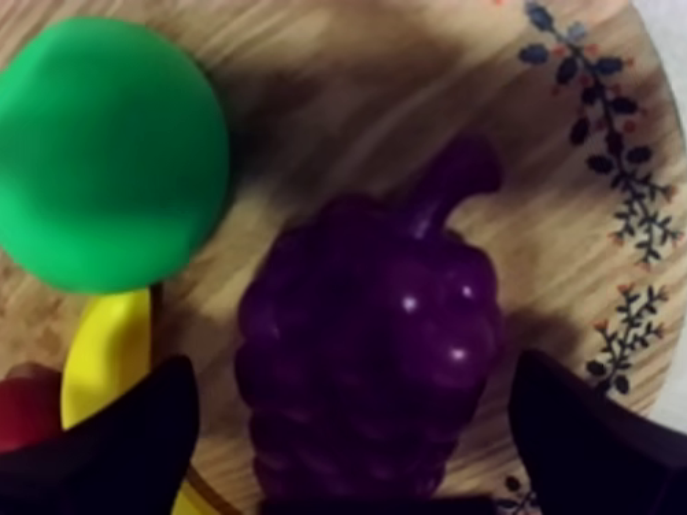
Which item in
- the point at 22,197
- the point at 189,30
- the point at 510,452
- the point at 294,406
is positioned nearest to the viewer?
the point at 22,197

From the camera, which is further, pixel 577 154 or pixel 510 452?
pixel 510 452

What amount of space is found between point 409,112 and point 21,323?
6.58 inches

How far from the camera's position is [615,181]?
0.441 feet

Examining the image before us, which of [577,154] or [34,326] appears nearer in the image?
[577,154]

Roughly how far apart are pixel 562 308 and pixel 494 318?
0.051 meters

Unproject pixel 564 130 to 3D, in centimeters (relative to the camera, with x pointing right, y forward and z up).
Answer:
(6.0, 13.3, 3.5)

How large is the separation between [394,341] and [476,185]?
1.57 inches

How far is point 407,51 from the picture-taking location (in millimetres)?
134

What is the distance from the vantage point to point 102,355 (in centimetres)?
14.9

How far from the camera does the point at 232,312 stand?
0.171m

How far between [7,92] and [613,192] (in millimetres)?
154

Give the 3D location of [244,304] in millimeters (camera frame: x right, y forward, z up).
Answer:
(-24, 125, -11)

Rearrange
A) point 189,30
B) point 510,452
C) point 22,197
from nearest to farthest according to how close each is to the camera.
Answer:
point 22,197
point 189,30
point 510,452

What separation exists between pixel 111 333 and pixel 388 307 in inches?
3.58

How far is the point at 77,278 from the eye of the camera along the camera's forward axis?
0.110 meters

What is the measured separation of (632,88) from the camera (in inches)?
4.85

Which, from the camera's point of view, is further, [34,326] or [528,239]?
[34,326]

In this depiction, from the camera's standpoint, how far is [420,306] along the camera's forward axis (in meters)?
0.107

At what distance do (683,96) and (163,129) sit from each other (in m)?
0.144

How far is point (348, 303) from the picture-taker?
11.1 centimetres

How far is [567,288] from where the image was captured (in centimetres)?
14.9

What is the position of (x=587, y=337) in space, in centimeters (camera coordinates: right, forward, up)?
(7.7, 15.3, -2.5)
